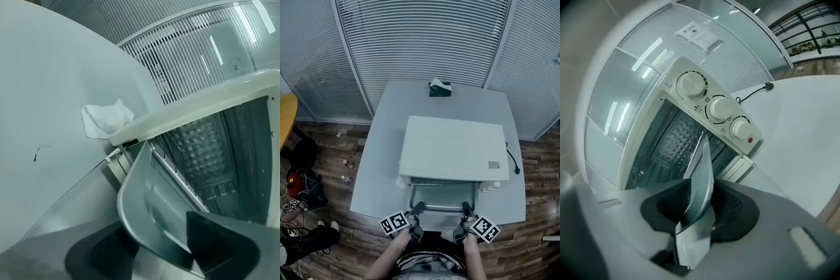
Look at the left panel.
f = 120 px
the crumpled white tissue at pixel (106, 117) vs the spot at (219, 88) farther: the crumpled white tissue at pixel (106, 117)
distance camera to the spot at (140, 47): 0.819 m
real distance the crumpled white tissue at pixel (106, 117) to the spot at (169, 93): 0.781 m
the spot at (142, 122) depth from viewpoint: 0.156 m
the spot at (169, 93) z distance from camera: 0.869 m
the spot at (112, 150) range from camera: 0.209 m
